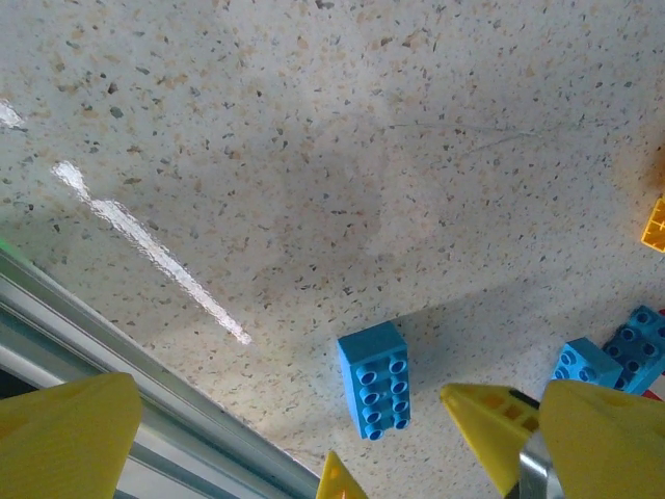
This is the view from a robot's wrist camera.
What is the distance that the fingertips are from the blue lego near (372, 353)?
110 millimeters

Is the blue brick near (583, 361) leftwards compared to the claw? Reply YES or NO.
NO

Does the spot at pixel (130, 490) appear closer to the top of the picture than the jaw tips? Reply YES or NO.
NO

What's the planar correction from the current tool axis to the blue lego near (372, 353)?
right by 17 millimeters, then down by 64 millimeters

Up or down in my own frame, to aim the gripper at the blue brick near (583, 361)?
down

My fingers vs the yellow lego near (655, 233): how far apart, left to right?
right by 198 millimeters

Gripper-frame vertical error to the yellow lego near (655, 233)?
down by 32 millimeters

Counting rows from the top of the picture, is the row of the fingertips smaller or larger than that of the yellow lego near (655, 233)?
larger

